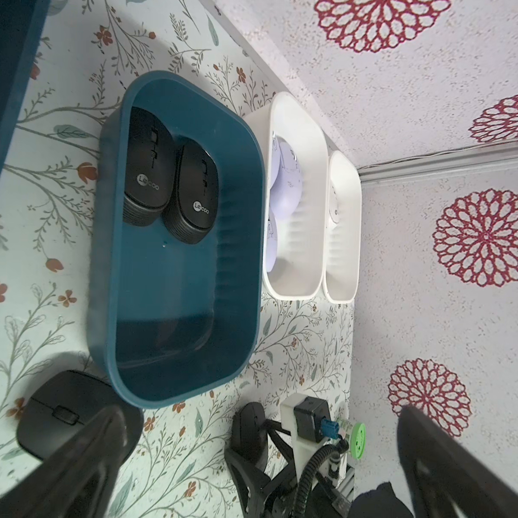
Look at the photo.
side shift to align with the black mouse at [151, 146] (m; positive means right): -0.100
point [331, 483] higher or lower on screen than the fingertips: lower
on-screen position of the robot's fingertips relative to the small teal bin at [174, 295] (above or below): below
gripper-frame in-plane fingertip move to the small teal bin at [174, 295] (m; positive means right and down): -0.094, 0.082
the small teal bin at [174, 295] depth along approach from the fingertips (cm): 18.9
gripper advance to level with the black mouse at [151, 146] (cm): 20.8
